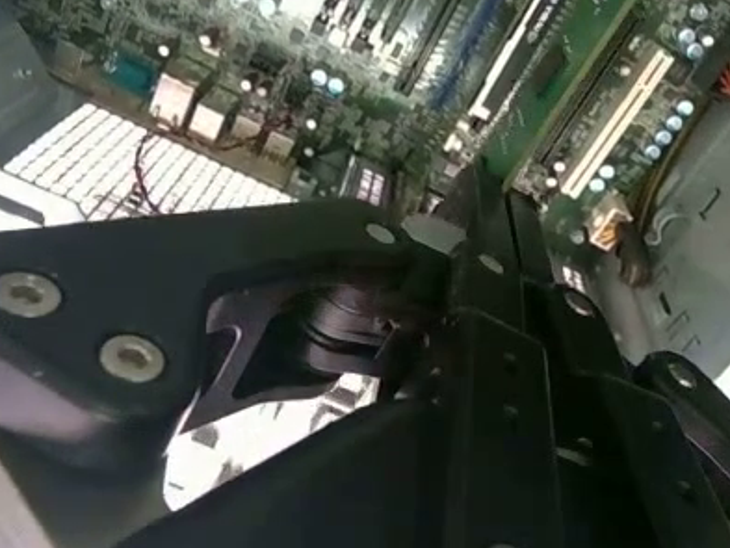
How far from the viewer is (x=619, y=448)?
0.089m

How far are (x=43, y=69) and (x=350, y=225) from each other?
0.905 ft

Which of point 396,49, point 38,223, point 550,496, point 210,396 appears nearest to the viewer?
point 550,496

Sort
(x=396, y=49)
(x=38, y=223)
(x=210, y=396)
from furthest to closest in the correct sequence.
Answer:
(x=396, y=49)
(x=38, y=223)
(x=210, y=396)

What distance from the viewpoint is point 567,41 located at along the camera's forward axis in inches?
6.95

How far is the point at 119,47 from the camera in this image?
38.0cm

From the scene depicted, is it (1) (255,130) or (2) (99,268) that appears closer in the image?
(2) (99,268)

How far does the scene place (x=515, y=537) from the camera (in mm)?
68

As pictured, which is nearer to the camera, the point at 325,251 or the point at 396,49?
the point at 325,251

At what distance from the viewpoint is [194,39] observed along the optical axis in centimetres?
37.2

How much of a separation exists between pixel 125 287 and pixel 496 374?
44mm

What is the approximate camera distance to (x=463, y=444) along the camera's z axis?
0.253 ft

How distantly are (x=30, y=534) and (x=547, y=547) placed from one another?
0.048 meters

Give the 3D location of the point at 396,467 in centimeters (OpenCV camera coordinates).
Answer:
(0.4, 2.1, 8.1)

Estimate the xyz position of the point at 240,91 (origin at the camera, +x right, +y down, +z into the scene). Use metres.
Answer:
(-0.063, -0.093, 0.383)

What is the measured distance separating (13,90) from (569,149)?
10.19 inches

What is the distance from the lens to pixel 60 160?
313mm

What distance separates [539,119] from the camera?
0.168 m

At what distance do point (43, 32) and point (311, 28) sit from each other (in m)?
0.134

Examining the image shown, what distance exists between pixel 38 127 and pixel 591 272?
28.3 centimetres

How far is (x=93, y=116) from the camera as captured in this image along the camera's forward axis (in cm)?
35.0

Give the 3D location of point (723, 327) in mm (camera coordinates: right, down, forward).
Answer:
(141, 21, 278)
